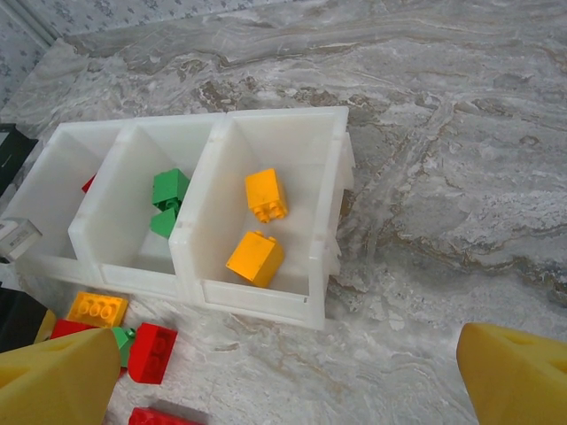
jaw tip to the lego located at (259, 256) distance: 21 cm
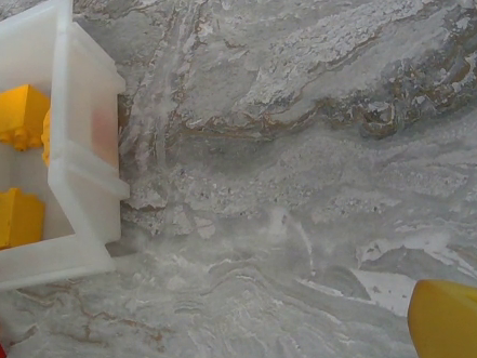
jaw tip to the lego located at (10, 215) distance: 23 cm
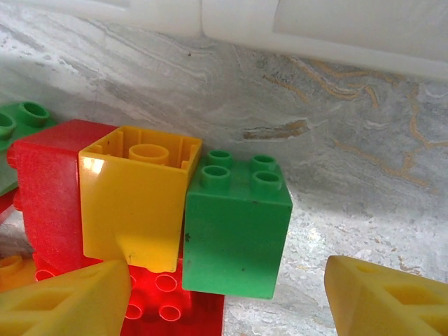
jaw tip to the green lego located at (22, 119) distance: 9 cm
